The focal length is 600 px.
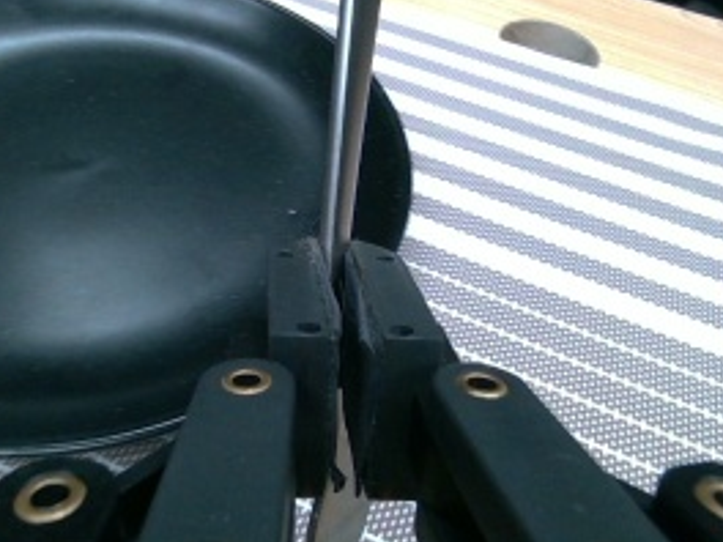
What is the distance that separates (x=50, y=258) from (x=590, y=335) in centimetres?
17.2

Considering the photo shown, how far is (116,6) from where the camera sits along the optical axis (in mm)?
237

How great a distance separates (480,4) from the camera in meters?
0.330

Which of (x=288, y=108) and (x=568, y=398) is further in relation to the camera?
(x=288, y=108)

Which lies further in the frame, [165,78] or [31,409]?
[165,78]

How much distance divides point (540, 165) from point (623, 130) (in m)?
0.052

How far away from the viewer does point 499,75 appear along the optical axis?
28.9cm

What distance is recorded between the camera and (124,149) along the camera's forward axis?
0.665 feet

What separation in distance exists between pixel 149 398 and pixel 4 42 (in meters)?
0.175

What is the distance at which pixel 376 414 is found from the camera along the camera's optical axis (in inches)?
3.18

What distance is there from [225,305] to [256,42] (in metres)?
0.122

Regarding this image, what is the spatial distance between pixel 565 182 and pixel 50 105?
20.2 cm

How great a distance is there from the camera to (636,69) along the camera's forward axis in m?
0.314

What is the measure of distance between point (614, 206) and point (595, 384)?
0.084m

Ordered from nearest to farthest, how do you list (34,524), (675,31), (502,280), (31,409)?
1. (34,524)
2. (31,409)
3. (502,280)
4. (675,31)

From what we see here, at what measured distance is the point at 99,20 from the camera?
23.5 cm

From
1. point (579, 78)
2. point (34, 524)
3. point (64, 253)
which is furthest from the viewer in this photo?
point (579, 78)

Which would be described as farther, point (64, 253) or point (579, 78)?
point (579, 78)

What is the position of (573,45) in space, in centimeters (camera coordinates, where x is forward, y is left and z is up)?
(31.8, -10.6, 11.5)

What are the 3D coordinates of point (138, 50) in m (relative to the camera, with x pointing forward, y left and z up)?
(0.235, 0.092, 0.091)

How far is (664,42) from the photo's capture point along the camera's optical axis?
1.100 ft

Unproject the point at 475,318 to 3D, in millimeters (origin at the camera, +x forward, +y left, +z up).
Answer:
(198, -36, -15)

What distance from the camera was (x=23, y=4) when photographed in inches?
8.90
